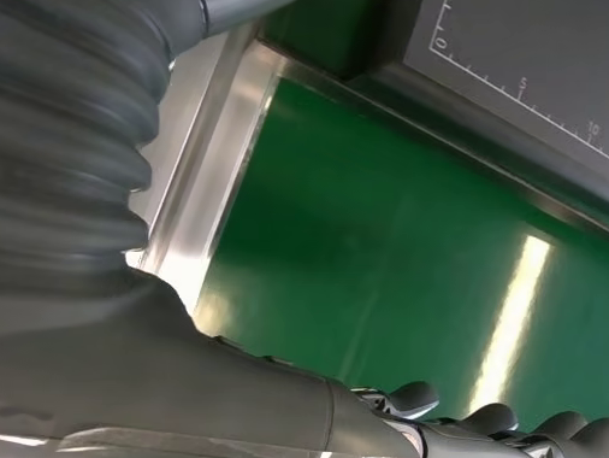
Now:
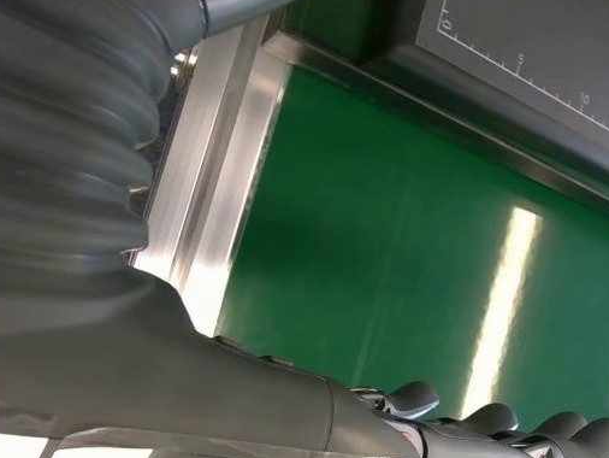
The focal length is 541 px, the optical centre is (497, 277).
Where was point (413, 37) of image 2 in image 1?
[401, 56]
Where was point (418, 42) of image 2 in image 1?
[407, 62]
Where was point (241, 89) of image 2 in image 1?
[220, 99]
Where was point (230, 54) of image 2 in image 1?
[211, 61]
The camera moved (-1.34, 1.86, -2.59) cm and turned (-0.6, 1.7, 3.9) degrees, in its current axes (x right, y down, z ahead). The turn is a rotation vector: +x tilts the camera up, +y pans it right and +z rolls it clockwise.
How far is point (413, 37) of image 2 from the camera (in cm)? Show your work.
Same point in image 1: (401, 56)
Lens distortion: small
Corrected for the turn = (401, 56) rotated by (0.6, -1.7, -3.9) degrees = (369, 56)
Shift in x = 369 − 413 = -44 px
Pixels from centre = 369 − 497 = -128 px
Depth = (focal length × move right − pixels from centre × move ahead) / shift = (541 × (-1.34) − (-128) × (-2.59)) / (-44) = (-724.94 − 331.52) / (-44) = -1056.46 / (-44) = 24.0 cm
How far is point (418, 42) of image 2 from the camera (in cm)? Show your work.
Same point in image 1: (407, 62)
Lens distortion: small
Corrected for the turn = (407, 62) rotated by (0.6, -1.7, -3.9) degrees = (375, 61)
Shift in x = 375 − 418 = -43 px
Pixels from centre = 375 − 497 = -122 px
Depth = (focal length × move right − pixels from centre × move ahead) / shift = (541 × (-1.34) − (-122) × (-2.59)) / (-43) = (-724.94 − 315.98) / (-43) = -1040.92 / (-43) = 24.2 cm
